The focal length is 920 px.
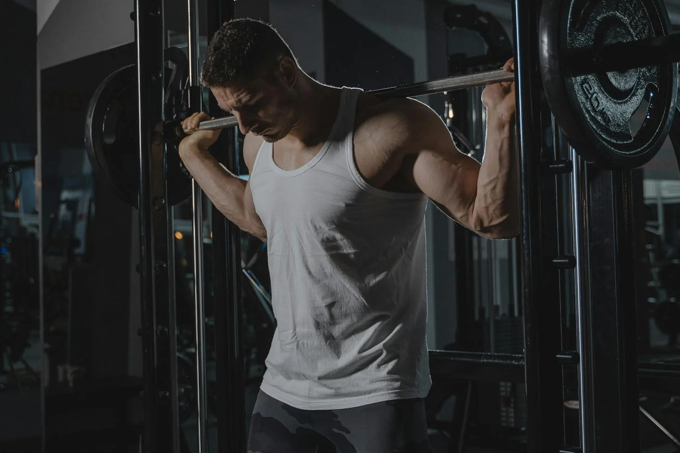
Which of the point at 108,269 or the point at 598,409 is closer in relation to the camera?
the point at 598,409

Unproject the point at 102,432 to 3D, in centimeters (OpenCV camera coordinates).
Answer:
(-89, 78, 347)

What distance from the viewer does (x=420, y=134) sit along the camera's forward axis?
168cm

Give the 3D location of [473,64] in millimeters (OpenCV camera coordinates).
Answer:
(609, -740, 4162)

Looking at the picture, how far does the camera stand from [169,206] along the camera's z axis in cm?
232

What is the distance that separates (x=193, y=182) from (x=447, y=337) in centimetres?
536

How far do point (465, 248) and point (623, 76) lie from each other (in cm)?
309

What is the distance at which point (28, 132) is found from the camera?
5.95 meters

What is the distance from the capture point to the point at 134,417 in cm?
360

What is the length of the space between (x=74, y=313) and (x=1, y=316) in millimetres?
2412

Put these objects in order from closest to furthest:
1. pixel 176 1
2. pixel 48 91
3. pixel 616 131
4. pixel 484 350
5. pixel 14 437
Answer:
pixel 616 131
pixel 176 1
pixel 48 91
pixel 484 350
pixel 14 437

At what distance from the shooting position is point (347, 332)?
1.71 meters

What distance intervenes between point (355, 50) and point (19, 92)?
110 inches

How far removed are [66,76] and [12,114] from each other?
264 centimetres

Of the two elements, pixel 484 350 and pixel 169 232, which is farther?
pixel 484 350

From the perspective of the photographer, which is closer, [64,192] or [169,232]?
[169,232]

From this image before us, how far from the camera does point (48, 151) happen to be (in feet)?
12.0

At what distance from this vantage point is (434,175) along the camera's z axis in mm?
1630

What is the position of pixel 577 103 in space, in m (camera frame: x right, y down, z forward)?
(0.36, -0.19, 1.37)

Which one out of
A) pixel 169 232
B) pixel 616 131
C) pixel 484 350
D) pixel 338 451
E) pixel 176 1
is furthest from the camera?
pixel 484 350

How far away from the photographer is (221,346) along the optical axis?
2.30 m

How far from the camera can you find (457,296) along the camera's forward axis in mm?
4638

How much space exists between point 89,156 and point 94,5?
3.37ft
